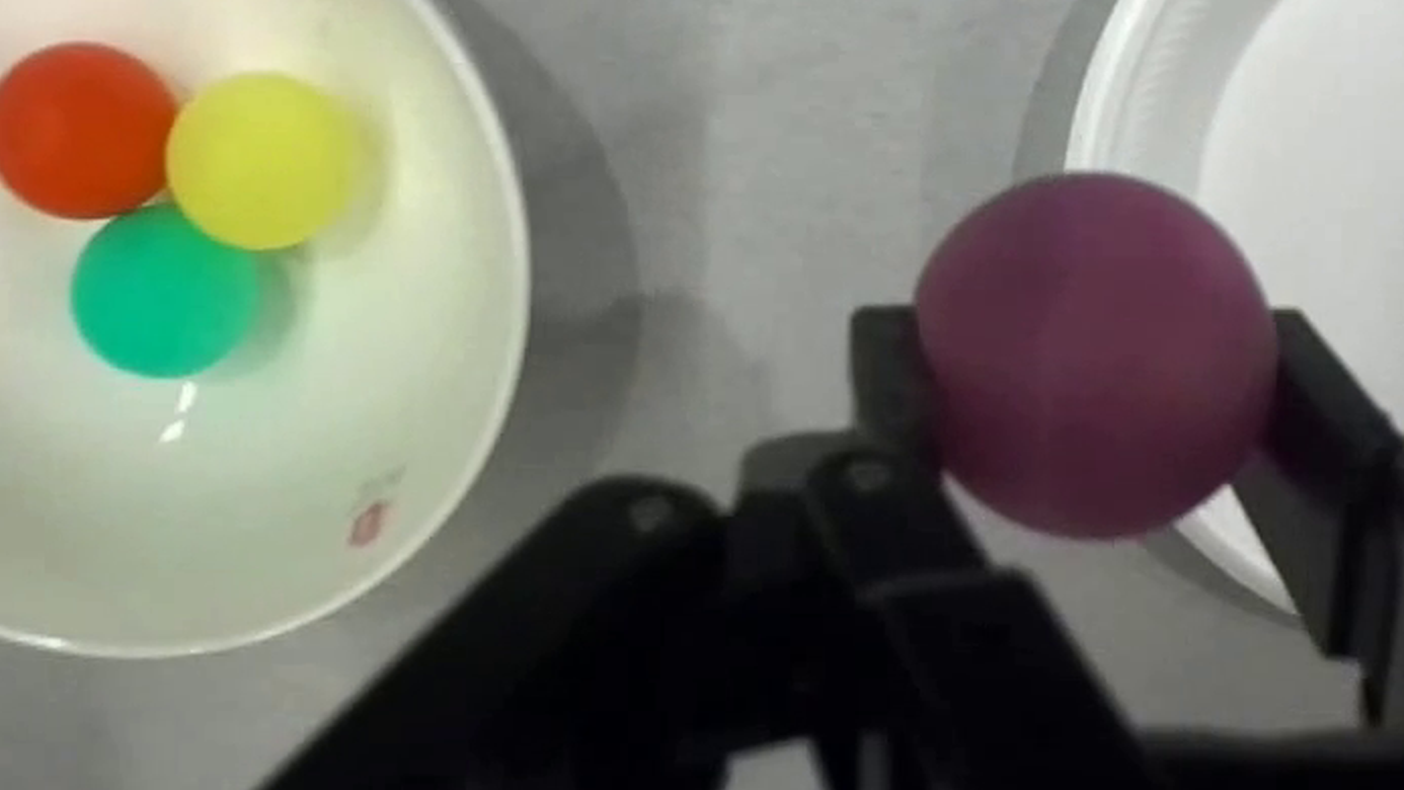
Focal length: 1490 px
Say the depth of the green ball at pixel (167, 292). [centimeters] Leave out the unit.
32.7
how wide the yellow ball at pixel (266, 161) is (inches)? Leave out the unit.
1.6
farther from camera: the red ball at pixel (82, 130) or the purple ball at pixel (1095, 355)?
red ball
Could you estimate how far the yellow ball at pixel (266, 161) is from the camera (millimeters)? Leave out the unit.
322
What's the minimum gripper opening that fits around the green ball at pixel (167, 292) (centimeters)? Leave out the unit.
4.0
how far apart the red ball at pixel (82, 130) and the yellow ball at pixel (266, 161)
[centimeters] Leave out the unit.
4.0
